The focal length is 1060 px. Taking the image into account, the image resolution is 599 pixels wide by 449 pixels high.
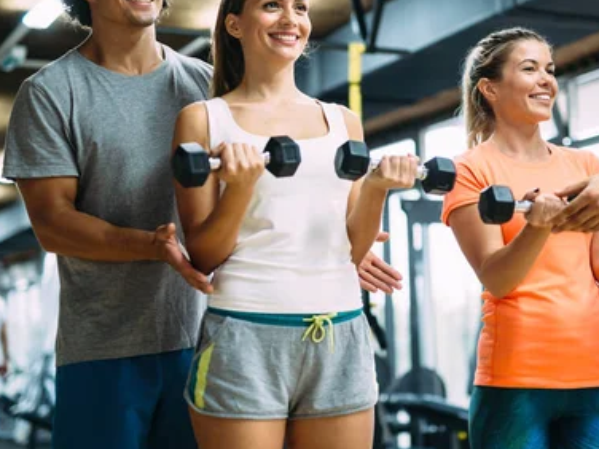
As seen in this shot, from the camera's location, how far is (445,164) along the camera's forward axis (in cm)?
179

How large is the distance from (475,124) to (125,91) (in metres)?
0.80

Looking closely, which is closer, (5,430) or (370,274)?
(370,274)

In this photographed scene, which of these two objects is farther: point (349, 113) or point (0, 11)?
point (0, 11)

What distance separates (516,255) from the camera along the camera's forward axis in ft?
6.29

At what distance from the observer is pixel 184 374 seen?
1911 millimetres

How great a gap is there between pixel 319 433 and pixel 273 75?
63 centimetres

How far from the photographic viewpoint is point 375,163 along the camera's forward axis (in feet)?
5.76

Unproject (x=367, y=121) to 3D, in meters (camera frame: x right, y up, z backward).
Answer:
(0.61, 0.93, -9.48)

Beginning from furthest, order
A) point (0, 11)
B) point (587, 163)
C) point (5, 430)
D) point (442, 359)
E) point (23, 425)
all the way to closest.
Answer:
point (5, 430), point (23, 425), point (442, 359), point (0, 11), point (587, 163)

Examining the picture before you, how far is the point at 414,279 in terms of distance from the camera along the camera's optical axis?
7.52 m

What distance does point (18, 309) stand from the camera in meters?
19.7

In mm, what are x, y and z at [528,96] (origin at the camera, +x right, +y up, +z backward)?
(472, 265, -2150)

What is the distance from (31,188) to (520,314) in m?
0.94

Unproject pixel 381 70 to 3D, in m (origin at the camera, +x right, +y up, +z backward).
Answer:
(0.59, 1.10, -7.52)

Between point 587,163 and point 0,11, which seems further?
point 0,11

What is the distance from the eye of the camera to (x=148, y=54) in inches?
78.9

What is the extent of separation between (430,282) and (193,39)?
9.35 feet

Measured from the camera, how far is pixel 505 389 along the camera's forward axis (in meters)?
2.01

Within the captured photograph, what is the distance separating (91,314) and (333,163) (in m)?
0.51

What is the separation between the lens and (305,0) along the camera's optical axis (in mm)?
1903

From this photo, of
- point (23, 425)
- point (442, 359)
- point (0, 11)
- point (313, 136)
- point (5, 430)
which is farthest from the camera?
point (5, 430)

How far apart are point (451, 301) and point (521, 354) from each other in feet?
23.4
